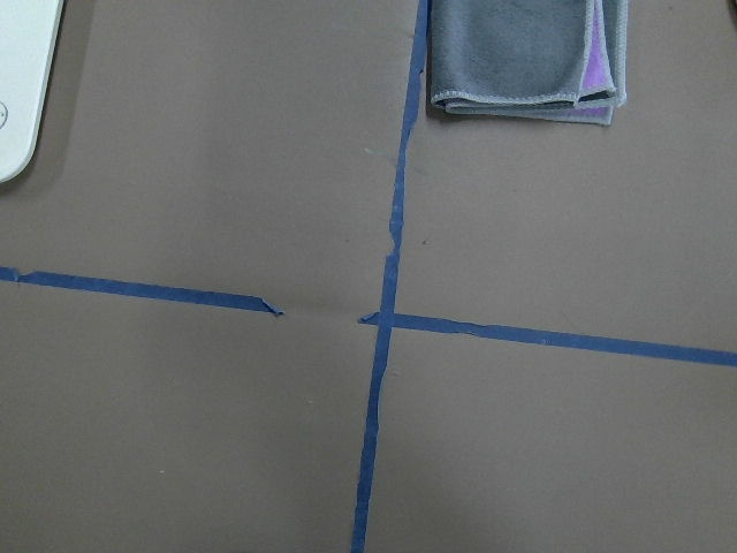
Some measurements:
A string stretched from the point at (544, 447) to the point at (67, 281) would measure 36 cm.
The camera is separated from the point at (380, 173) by 38 cm.
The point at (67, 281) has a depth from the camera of 39 cm.
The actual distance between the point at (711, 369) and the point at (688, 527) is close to 11 cm.
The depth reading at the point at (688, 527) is 37 cm.
